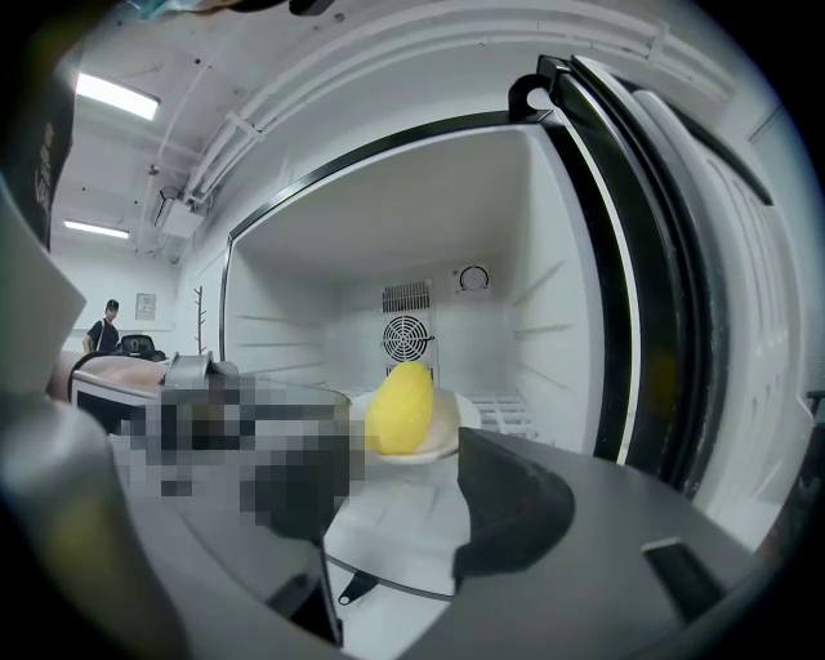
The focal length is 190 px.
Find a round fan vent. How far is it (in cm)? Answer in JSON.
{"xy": [405, 338], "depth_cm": 32.7}
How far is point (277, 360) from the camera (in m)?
0.28
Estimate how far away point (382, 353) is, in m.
0.35
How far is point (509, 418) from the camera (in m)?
0.17
